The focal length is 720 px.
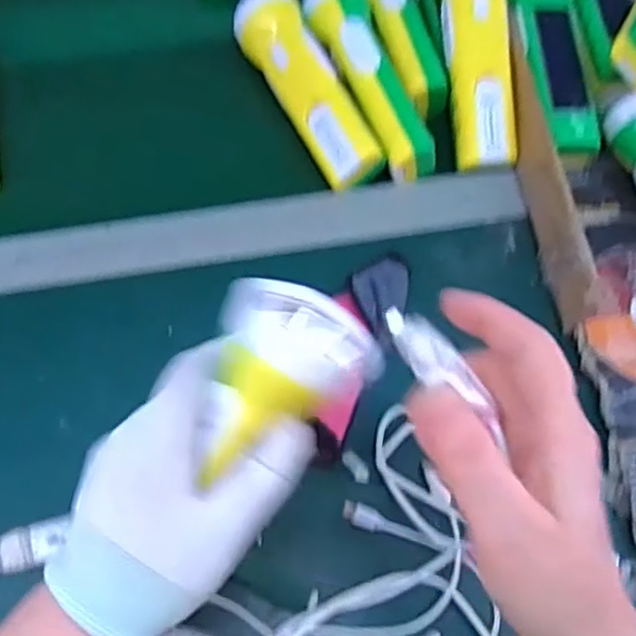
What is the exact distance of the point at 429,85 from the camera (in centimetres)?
57.7

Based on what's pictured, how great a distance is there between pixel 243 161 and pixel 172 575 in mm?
402

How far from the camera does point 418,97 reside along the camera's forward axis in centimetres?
56.8

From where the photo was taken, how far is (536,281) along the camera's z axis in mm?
526

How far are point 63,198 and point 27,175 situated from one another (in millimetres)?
31

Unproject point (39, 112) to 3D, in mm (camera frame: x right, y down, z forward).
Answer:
(-223, -161, 573)

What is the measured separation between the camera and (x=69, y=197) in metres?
0.569

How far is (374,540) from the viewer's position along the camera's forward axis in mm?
453

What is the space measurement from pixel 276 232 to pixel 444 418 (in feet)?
0.967

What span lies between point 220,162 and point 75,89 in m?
0.131

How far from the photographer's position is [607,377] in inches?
19.10

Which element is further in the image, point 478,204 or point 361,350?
point 478,204

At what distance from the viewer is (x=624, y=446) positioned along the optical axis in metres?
0.469

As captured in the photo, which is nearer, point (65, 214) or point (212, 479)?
point (212, 479)

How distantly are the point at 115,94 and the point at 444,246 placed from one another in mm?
296

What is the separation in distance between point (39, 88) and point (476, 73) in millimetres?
338

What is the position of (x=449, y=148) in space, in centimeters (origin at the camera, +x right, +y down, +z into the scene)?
(9.6, -12.5, 57.5)

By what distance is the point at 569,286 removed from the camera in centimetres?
49.1

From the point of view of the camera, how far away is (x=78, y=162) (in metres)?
0.576

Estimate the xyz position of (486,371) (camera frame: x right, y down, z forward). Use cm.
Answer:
(7.0, 2.4, 31.6)
